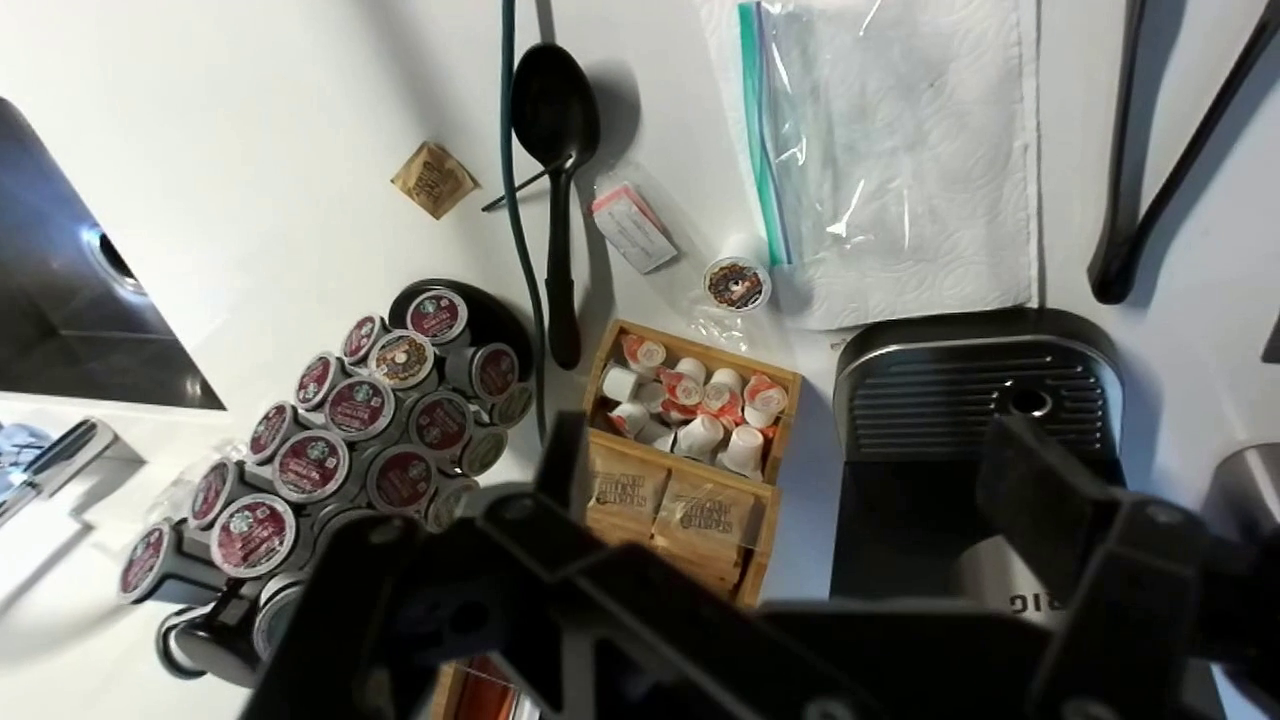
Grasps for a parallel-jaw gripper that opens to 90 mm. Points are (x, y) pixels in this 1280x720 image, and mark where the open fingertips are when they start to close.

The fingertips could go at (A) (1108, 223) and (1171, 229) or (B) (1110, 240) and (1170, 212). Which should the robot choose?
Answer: A

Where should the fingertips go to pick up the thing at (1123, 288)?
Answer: [[1063, 264], [1169, 255]]

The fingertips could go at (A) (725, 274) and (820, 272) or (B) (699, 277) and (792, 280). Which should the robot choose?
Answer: B

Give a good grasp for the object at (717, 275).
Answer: [[700, 249], [787, 278]]

